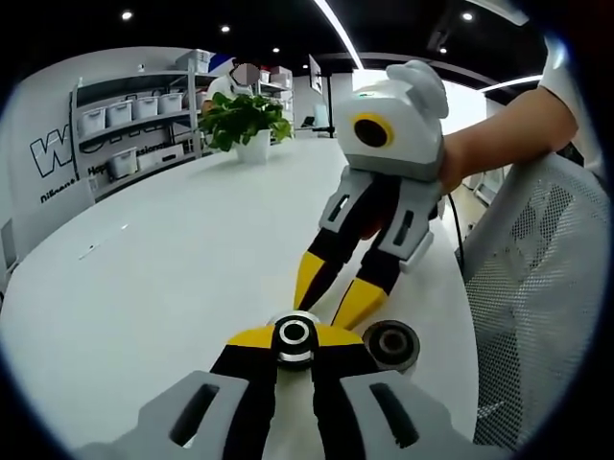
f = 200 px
**What depth does the camera see the wheel at pixel (294, 333) at? Tell me briefly.**
It's roughly 4.9 in from the lens.

**What distance separates the spot at (436, 99) from the camera? Tell me briefly.**
Depth: 3.4 in.

**Between the spot at (186, 326) and the potted plant at pixel (244, 120), which is at greater depth? Tell me briefly.**
The potted plant at pixel (244, 120) is deeper.

**Report the depth value at the spot at (174, 255). Tell me briefly.**
It's 9.1 in away.

**Looking at this photo, is the spot at (318, 272) farther from the camera than the spot at (348, 176)? True or false?**
False

